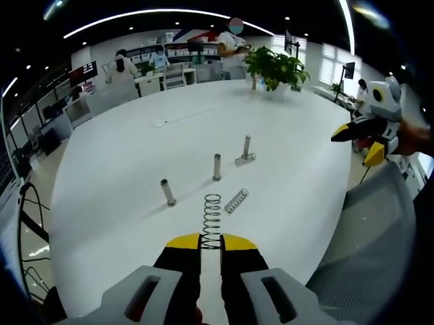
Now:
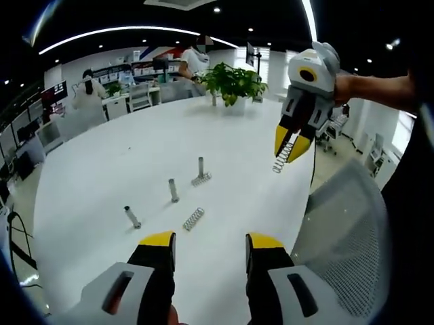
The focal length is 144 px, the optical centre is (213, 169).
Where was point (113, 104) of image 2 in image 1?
[146, 83]
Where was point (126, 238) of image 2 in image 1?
[157, 216]
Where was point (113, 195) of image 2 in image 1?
[147, 168]
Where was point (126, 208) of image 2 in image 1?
[163, 181]
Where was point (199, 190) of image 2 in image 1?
[242, 170]
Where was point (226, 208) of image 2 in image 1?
[270, 193]
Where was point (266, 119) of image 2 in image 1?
[306, 109]
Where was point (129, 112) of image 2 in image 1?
[162, 90]
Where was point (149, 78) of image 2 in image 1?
[183, 59]
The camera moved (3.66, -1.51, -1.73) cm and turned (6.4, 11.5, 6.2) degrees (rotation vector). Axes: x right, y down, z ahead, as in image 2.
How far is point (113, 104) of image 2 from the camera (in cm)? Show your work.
Match in image 1: (146, 83)
Lens distortion: too large to triangulate
Depth by eye ≈ 208.7 cm
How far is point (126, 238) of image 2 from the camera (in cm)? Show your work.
Match in image 1: (157, 216)
Lens distortion: too large to triangulate
Depth by eye ≈ 21.2 cm
